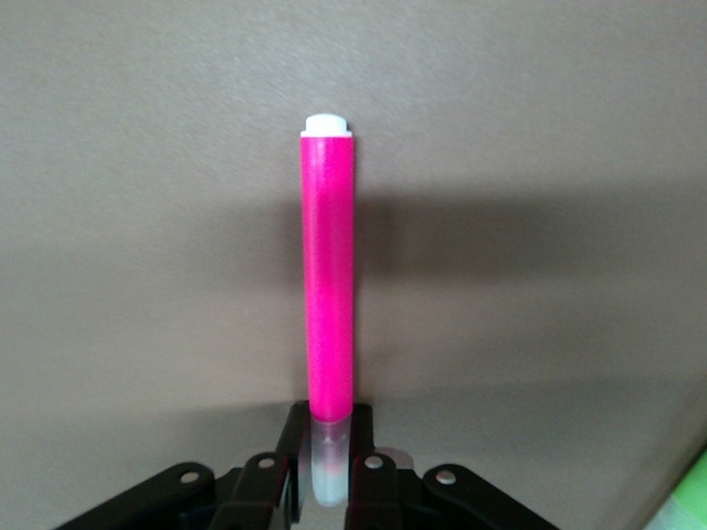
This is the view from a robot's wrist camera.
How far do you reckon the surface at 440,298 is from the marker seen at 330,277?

3.9cm

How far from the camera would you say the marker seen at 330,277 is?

12.7cm

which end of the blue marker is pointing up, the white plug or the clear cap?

White plug, but the marker is pink.

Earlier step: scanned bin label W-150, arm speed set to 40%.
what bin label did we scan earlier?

The scanned bin label was W-150.

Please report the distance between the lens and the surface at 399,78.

12.5cm

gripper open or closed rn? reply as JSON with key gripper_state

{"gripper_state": "closed"}

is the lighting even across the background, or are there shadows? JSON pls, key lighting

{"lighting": "uneven, with shadows on the background"}

